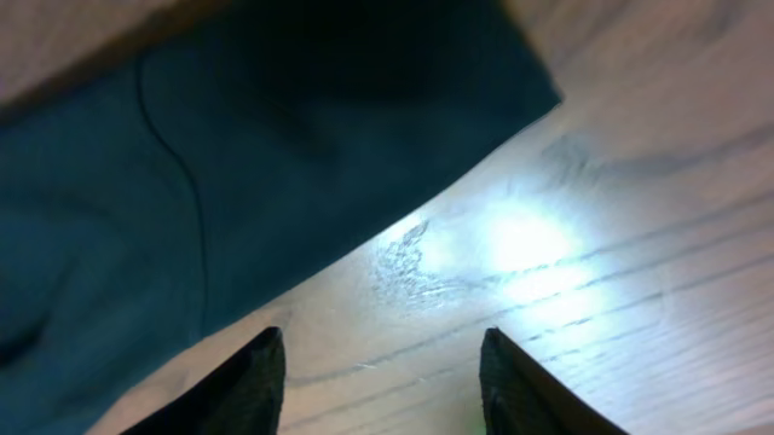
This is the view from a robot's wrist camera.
> Give the along-axis distance from the fingertip plane to the black cloth at (208, 173). I need it in millimetres. Just the number.
67
> Given the wrist camera frame, should the end effector be moved up or down to point directly at the black cloth at (208, 173)?
up
> In the left-right direction, how far is the black cloth at (208, 173) from the fingers? I need it in millimetres. Just the number. Count right as positive.
-65
